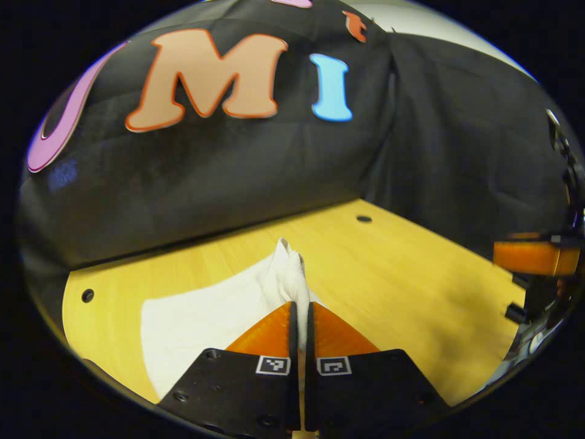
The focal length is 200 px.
Going straight from the surface at <353, 339> to the surface at <310, 361> covers 3 cm.
Seen from the camera, the surface at <244, 343> lies at a depth of 8 cm.
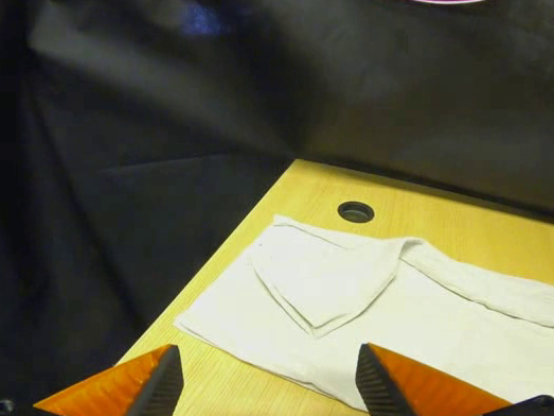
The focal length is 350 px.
Going straight from the surface at <140, 124> to the surface at <78, 102> covers 8 cm.
Seen from the camera, the surface at <78, 102> lies at a depth of 30 cm.
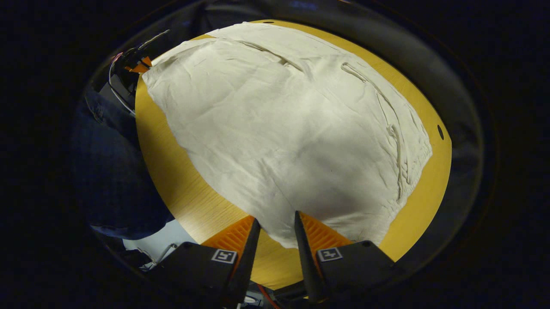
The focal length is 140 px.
Going straight from the worktop near <180, 180> to the surface at <339, 163> covers 20 cm.
Seen from the camera, the surface at <200, 172> lies at a depth of 15 cm.
